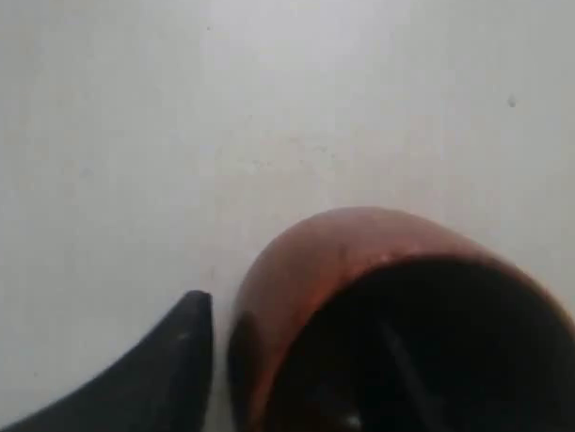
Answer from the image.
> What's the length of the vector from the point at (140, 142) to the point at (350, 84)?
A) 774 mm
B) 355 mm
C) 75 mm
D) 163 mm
C
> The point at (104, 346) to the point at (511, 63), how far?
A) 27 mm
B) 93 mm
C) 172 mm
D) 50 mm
C
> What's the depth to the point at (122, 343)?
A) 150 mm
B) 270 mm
A
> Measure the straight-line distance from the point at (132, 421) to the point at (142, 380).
12 mm
